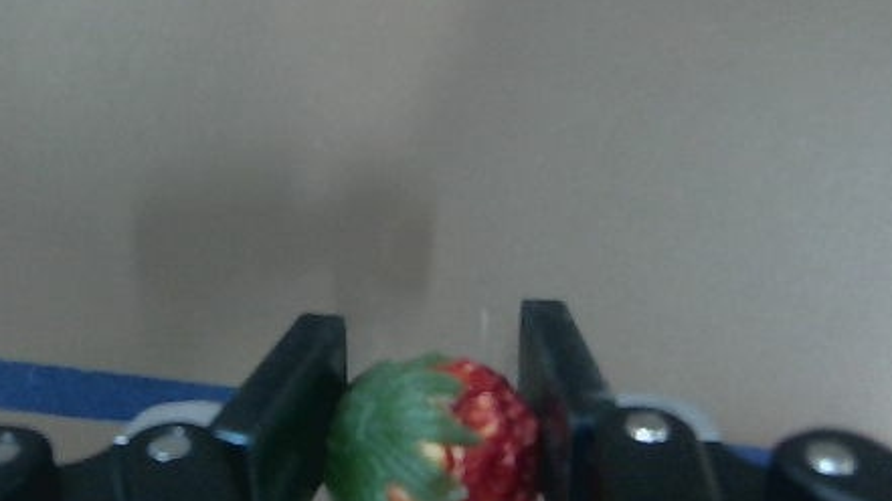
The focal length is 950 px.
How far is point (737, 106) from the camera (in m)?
0.166
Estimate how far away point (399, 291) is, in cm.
16.9
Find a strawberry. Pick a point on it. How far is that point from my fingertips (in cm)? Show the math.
Where the fingertips would meet: pixel (424, 362), depth: about 15.9 cm
Strawberry: pixel (431, 443), depth: about 12.4 cm
Forward = object depth - fingertip depth = 12.4 - 15.9 = -3.5 cm
Right of the fingertips: about -0.2 cm
Down from the fingertips: about 0.2 cm
Straight-line distance = sqrt(forward^2 + right^2 + down^2) = sqrt((-3.5)^2 + (-0.2)^2 + 0.2^2) = 3.5 cm
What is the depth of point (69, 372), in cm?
16.6
